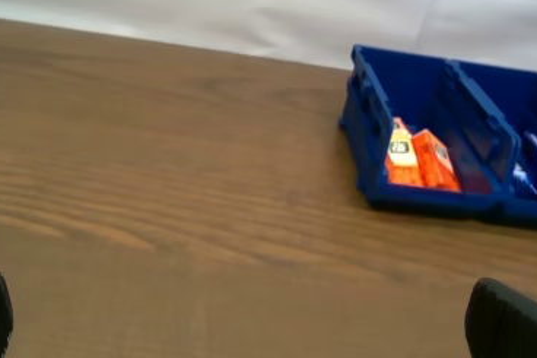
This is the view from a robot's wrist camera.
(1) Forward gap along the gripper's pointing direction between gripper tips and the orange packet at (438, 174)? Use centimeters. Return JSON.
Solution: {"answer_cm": 27.0}
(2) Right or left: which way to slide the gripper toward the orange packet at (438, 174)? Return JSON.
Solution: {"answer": "right"}
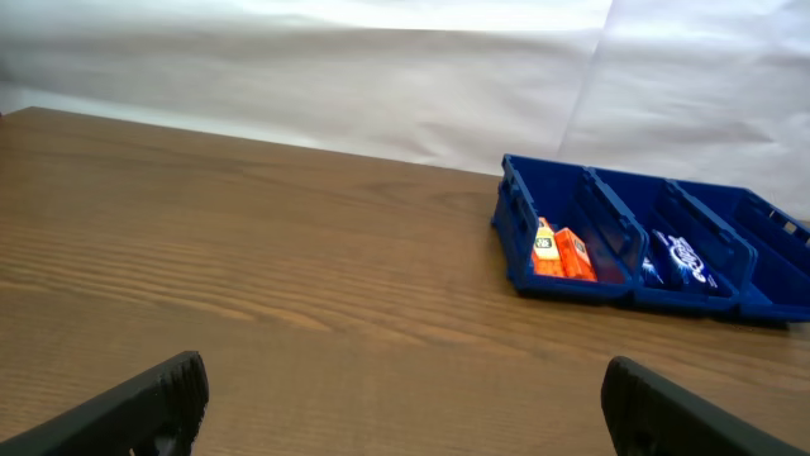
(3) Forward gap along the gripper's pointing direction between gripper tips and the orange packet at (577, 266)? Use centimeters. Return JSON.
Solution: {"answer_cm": 27.0}
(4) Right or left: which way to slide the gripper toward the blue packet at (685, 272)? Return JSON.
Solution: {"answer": "right"}
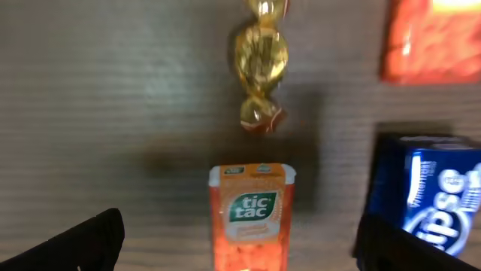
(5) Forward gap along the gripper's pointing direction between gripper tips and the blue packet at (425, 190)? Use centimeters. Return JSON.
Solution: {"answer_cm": 1.4}
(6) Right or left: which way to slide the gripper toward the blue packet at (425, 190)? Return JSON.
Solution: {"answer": "right"}
